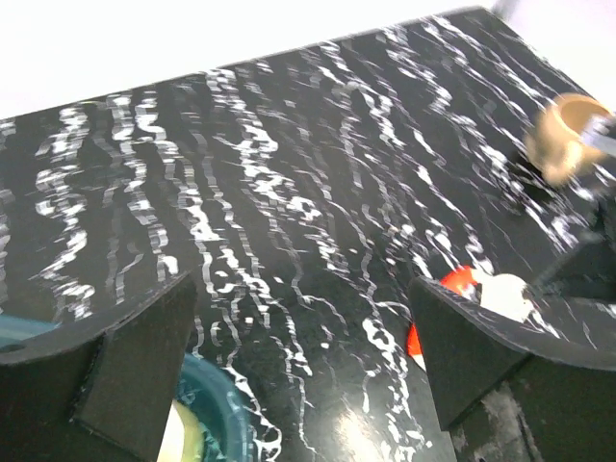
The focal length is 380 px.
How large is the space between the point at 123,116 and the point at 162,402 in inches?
22.60

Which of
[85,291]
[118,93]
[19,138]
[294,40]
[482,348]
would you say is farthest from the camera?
[294,40]

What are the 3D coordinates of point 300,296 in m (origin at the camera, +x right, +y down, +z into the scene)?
(-0.010, 0.074, 0.446)

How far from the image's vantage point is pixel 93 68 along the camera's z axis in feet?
1.86

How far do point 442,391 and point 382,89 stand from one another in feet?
1.99

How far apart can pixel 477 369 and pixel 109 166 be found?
56.0 centimetres

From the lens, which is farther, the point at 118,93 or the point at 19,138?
the point at 118,93

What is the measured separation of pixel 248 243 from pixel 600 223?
14.27 inches

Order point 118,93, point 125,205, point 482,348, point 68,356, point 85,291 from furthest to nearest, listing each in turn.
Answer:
point 118,93 > point 125,205 > point 85,291 > point 482,348 > point 68,356

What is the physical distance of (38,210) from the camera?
488mm

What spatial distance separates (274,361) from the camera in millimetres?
407

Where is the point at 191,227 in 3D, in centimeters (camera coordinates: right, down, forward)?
(-15.3, -0.9, 48.6)

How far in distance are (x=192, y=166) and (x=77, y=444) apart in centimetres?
49.5

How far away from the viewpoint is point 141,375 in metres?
0.10

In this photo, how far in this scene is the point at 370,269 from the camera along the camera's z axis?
469 mm

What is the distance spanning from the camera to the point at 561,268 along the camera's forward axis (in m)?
0.34

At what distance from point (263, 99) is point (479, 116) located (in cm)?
35.9

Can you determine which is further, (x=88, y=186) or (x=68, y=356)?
(x=88, y=186)

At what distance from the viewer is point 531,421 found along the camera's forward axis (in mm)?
77

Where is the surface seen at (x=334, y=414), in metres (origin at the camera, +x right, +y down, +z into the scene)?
(0.026, 0.185, 0.384)

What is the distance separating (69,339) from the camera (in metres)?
0.08

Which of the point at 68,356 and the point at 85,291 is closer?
the point at 68,356

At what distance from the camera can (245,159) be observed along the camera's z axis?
0.55 meters
